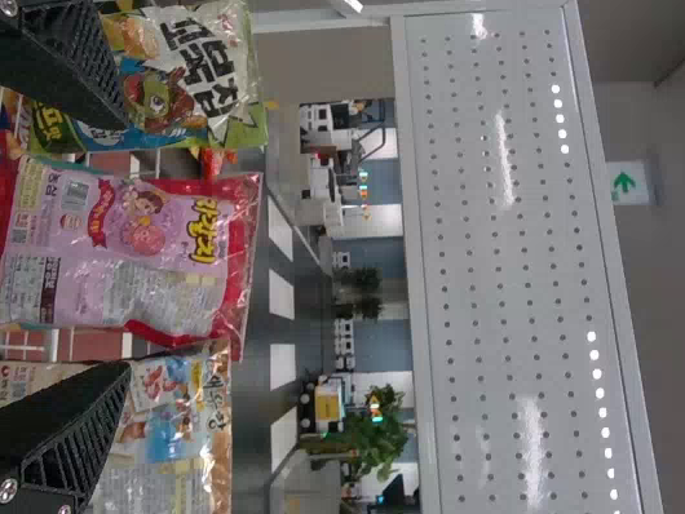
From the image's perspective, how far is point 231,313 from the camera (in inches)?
18.36

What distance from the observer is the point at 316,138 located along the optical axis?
783.7 centimetres

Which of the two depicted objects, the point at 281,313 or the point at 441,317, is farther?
the point at 281,313

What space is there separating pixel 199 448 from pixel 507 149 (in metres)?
0.39

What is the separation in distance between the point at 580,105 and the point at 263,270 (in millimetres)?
5636

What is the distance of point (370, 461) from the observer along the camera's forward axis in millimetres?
7358

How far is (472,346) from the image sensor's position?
455 millimetres

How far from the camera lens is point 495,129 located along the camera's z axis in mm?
493

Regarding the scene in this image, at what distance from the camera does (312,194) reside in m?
7.78

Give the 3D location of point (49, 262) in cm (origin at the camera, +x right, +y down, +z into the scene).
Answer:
(-22.6, 0.5, 38.5)

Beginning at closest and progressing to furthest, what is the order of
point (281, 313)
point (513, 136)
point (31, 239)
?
point (31, 239)
point (513, 136)
point (281, 313)

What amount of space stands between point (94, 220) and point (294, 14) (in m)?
0.30

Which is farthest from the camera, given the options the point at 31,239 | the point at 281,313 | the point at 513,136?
the point at 281,313

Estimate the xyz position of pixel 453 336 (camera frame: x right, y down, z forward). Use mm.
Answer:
(98, 71, 458)

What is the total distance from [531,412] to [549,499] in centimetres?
6.9

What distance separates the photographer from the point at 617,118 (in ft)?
8.25

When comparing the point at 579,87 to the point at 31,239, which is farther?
the point at 579,87

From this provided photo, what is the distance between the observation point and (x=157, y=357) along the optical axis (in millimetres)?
418

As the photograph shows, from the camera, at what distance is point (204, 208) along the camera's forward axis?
0.46 m

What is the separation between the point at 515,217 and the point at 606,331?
0.13m

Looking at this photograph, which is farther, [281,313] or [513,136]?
[281,313]

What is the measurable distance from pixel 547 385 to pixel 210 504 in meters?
0.30

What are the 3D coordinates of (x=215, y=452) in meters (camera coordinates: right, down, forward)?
(-0.107, 0.165, 0.427)
